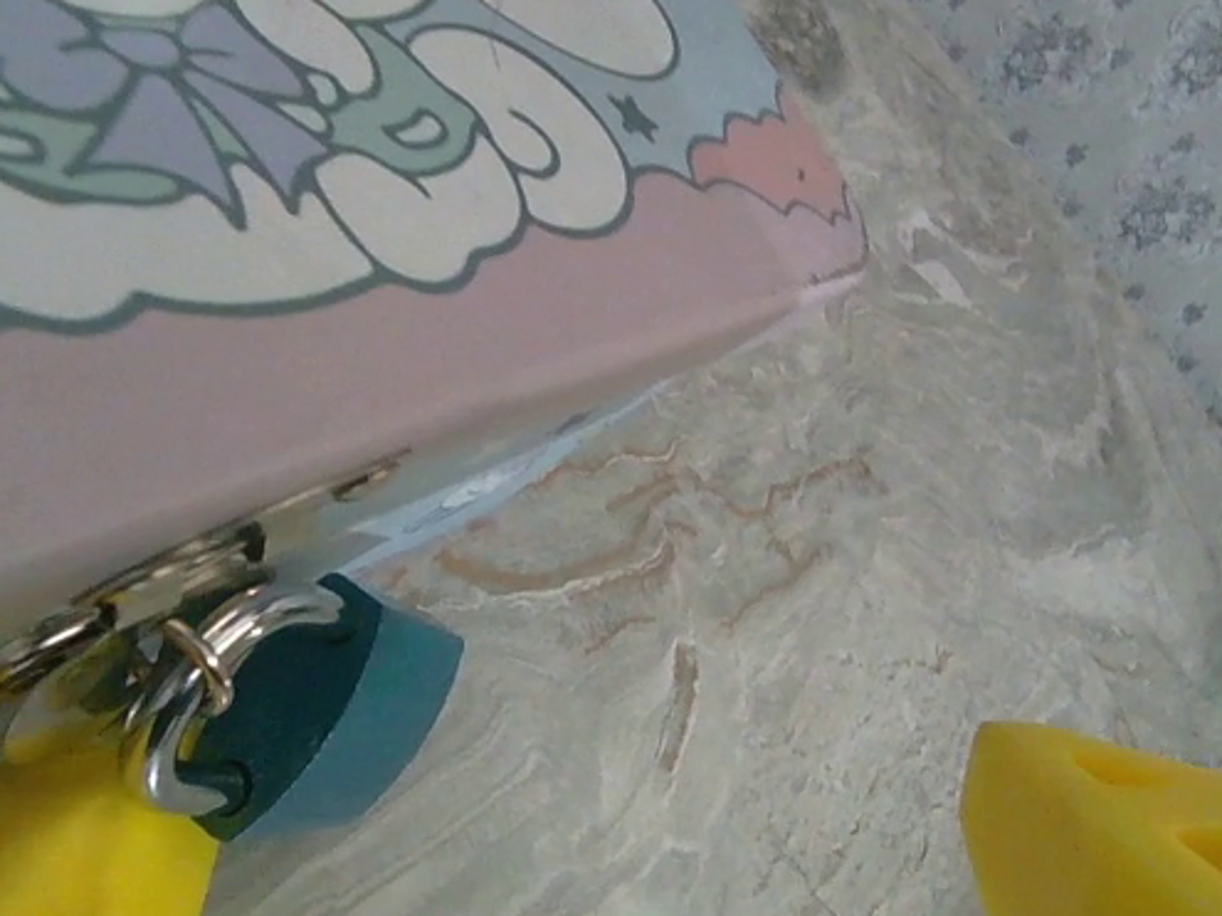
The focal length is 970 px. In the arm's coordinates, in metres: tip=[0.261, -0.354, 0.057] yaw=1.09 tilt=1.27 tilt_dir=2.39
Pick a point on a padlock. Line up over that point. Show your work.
Padlock: at (322, 704)
Spot straight below the gripper: (352, 864)
Gap right in the picture ≈ -0.023 m
Gap up in the picture ≈ 0.003 m
Picture right, in the arm's axes = (cos(yaw), sin(yaw)) = (cos(1.09), sin(1.09)) = (0.462, 0.887)
Picture up, in the arm's axes = (-sin(yaw), cos(yaw)) = (-0.887, 0.462)
Move = gap right × picture right + gap up × picture up = -0.023 × (0.462, 0.887) + 0.003 × (-0.887, 0.462) = (-0.013, -0.019) m
New position = tip + move = (0.261, -0.354) + (-0.013, -0.019) = (0.248, -0.373) m
Distance to move = √((-0.013)² + (-0.019)²) = 0.023 m
Lined up already (within 0.02 m)? 0.023 ≥ 0.02, so no
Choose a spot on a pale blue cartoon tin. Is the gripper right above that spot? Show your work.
Pale blue cartoon tin: at (267, 191)
Spot straight below the gripper: (352, 864)
Gap right in the picture ≈ -0.051 m
Gap up in the picture ≈ 0.016 m
Picture right, in the arm's axes = (cos(yaw), sin(yaw)) = (cos(1.09), sin(1.09)) = (0.462, 0.887)
Picture up, in the arm's axes = (-sin(yaw), cos(yaw)) = (-0.887, 0.462)
Move = gap right × picture right + gap up × picture up = -0.051 × (0.462, 0.887) + 0.016 × (-0.887, 0.462) = (-0.038, -0.038) m
New position = tip + move = (0.261, -0.354) + (-0.038, -0.038) = (0.223, -0.392) m
Distance to move = √((-0.038)² + (-0.038)²) = 0.054 m
Lined up (within 0.02 m)? 0.054 ≥ 0.02, so no
